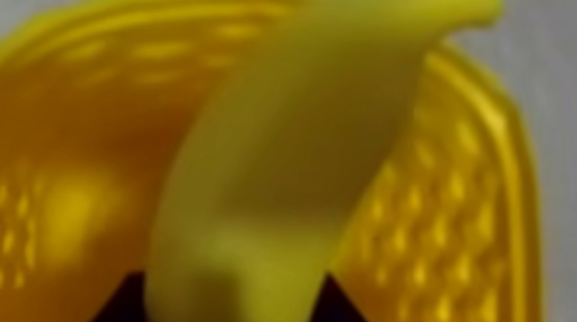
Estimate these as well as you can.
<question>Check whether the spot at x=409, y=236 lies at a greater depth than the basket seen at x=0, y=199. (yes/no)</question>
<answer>yes</answer>
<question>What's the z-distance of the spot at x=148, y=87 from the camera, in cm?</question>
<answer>roughly 20.0 cm</answer>
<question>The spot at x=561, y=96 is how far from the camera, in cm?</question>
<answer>roughly 33.4 cm</answer>
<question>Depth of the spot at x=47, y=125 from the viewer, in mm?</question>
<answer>roughly 186 mm</answer>
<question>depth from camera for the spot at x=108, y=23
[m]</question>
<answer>roughly 0.166 m</answer>
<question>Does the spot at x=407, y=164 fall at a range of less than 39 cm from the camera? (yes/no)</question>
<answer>yes</answer>
